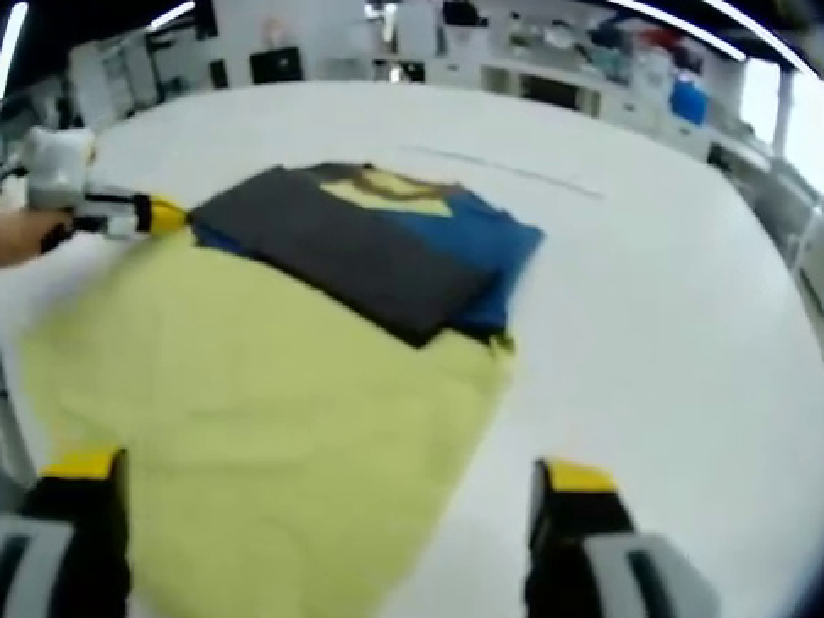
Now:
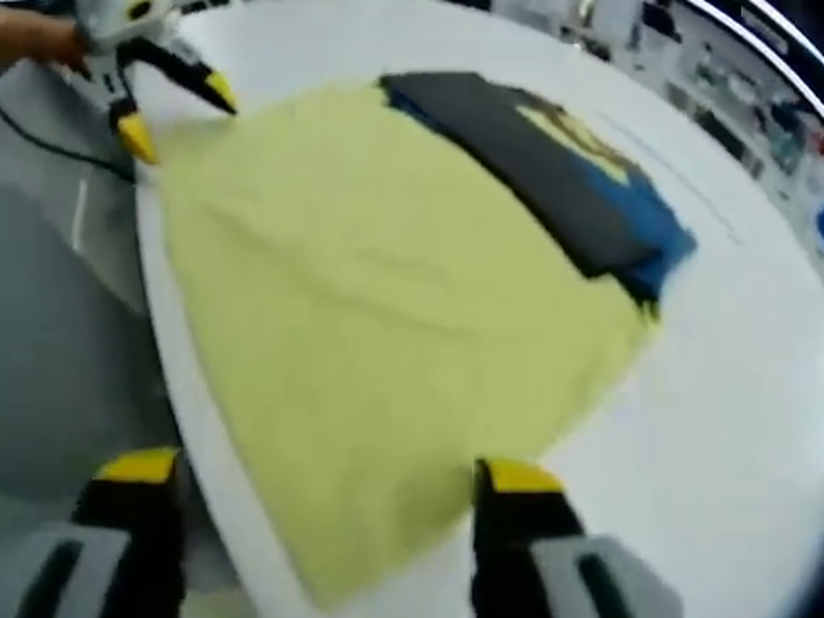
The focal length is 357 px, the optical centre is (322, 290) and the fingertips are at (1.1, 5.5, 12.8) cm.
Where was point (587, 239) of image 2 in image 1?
[411, 305]
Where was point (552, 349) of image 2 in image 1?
[396, 440]
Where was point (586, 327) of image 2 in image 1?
[429, 399]
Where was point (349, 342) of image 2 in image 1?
[210, 509]
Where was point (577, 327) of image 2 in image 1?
[419, 405]
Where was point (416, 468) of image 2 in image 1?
[308, 595]
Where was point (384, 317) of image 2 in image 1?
[232, 475]
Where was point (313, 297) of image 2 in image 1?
[169, 476]
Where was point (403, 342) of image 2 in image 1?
[254, 493]
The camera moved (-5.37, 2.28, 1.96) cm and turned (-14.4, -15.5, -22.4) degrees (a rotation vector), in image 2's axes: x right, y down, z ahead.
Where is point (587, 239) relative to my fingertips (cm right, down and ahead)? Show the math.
Same point in image 1: (411, 305)
Lens distortion: too large to triangulate
Depth by eye ≈ 18.3 cm
Right of the camera ≈ 17.3 cm
Down from the camera ≈ -3.3 cm
Offset = (right, down, depth) - fingertips = (17.3, -3.3, 18.3) - (1.1, 5.5, 12.8) = (16.2, -8.8, 5.5) cm
If I closed now, would that point be between the fingertips? no
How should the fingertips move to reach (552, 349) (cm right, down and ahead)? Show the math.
Same point in image 1: (396, 440)
Lens distortion: too large to triangulate
Depth by eye ≈ 14.4 cm
Right of the camera ≈ 11.0 cm
Down from the camera ≈ 2.8 cm
Offset = (right, down, depth) - fingertips = (11.0, 2.8, 14.4) - (1.1, 5.5, 12.8) = (9.9, -2.7, 1.6) cm
If I closed now, would that point be between the fingertips? no
